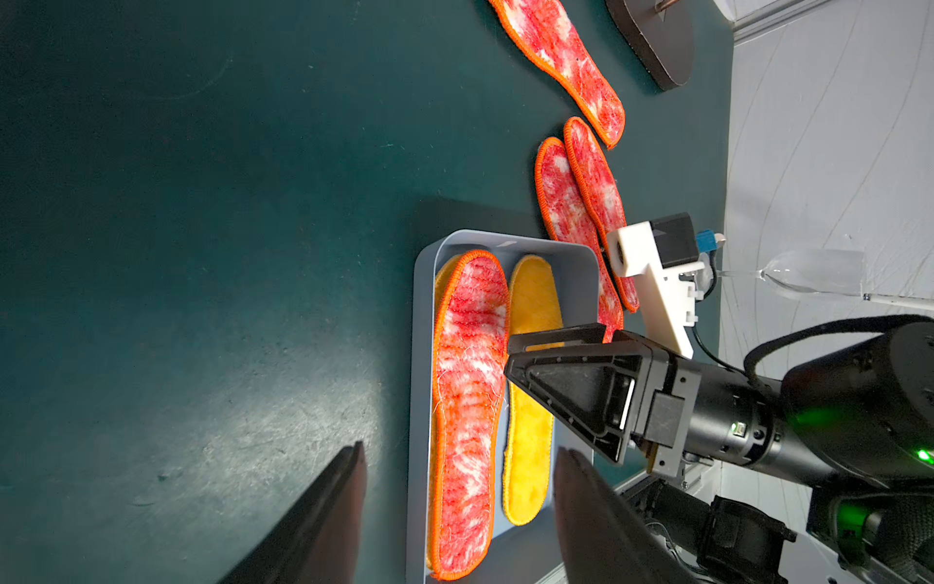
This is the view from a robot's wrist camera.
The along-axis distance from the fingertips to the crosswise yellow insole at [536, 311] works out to 8 inches.
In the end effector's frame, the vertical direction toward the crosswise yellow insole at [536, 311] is down.
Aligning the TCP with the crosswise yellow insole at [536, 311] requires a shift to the right.
